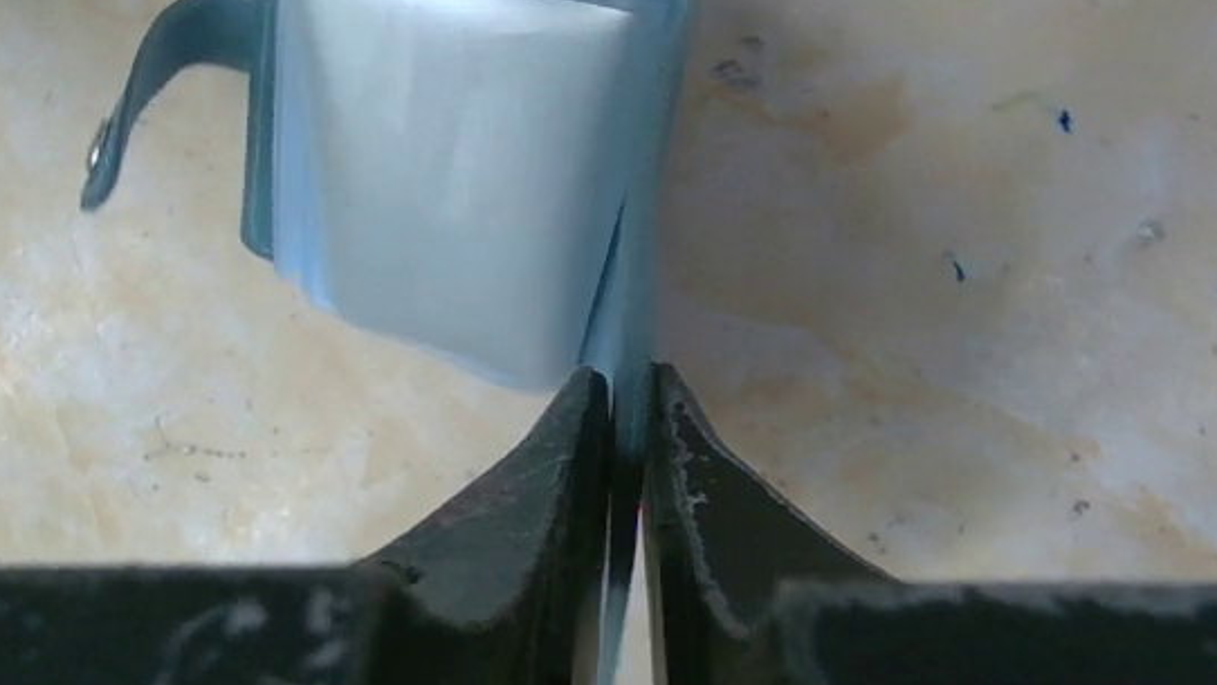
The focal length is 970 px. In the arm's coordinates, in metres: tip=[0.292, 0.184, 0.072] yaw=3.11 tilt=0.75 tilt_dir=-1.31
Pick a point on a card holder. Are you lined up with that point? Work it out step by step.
Card holder: pixel (463, 153)
Going straight down, the gripper lands at: (702, 305)
Gap right in the picture ≈ -0.031 m
Gap up in the picture ≈ 0.034 m
Picture right, in the arm's axes = (cos(yaw), sin(yaw)) = (cos(3.11), sin(3.11)) = (-1.000, 0.032)
Picture up, in the arm's axes = (-sin(yaw), cos(yaw)) = (-0.032, -1.000)
Move = gap right · picture right + gap up · picture up = -0.031 · (-1.000, 0.032) + 0.034 · (-0.032, -1.000) = (0.030, -0.035) m
Goal = tip + move = (0.292, 0.184) + (0.030, -0.035) = (0.322, 0.149) m
Length of the move = √(0.030² + (-0.035)²) = 0.046 m
Lined up (within 0.02 m)? 0.046 ≥ 0.02, so no
